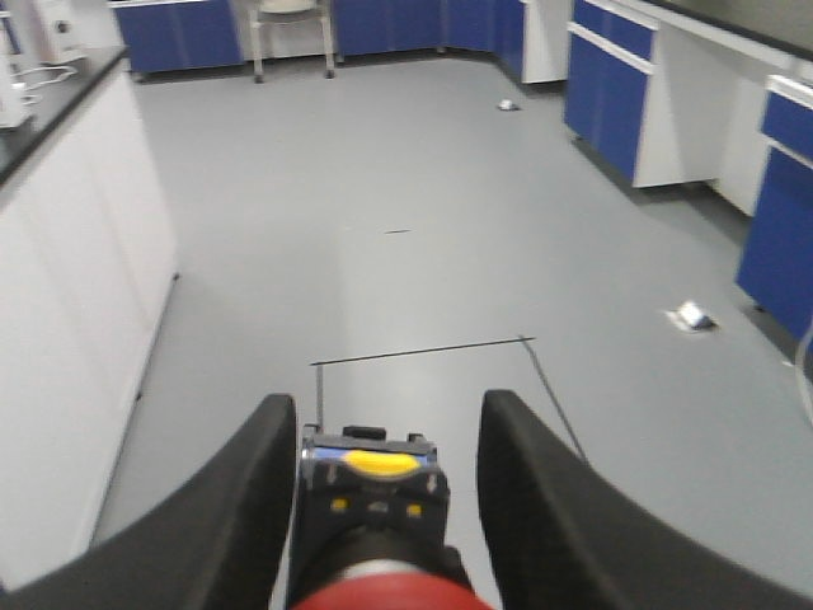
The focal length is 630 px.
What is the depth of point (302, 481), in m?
0.13
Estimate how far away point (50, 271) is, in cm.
124.8
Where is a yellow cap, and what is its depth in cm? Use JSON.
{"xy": [382, 464], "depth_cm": 13.5}
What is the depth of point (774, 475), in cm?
135.1
